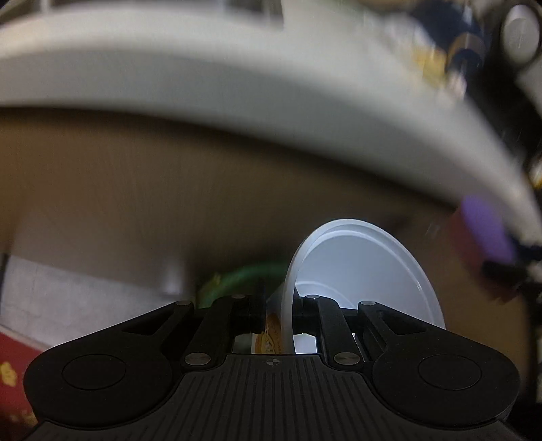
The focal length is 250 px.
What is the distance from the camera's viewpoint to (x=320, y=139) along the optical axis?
169 millimetres

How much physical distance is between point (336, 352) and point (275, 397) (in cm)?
2.4

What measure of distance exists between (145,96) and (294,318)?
149mm

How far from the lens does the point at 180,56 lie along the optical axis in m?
0.113

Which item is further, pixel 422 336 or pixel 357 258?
pixel 357 258

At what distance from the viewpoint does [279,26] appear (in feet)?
0.607

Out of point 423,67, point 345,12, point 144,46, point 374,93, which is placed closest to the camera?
point 144,46

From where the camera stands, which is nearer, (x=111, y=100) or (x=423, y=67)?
(x=111, y=100)

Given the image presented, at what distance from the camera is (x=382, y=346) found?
0.065 m

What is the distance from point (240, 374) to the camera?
0.178 ft

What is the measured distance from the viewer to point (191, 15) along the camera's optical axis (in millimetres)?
147

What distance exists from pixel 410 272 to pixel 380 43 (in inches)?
15.72

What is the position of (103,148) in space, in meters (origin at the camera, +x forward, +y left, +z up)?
(0.155, 0.126, 0.057)

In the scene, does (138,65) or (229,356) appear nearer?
(229,356)

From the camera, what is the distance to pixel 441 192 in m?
0.222

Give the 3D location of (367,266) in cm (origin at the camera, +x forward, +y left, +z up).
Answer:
(17.1, -6.9, -3.0)

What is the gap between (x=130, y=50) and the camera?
10.3 centimetres

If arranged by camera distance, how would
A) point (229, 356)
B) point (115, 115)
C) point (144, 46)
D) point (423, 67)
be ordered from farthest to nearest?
1. point (423, 67)
2. point (115, 115)
3. point (144, 46)
4. point (229, 356)

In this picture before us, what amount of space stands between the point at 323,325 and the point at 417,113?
0.219 metres

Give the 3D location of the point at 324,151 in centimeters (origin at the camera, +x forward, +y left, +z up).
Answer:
(18.1, -3.9, 5.4)

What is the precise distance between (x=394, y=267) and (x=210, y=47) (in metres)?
0.193

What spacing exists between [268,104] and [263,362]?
0.139m

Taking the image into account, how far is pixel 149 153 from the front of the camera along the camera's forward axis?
0.547 ft
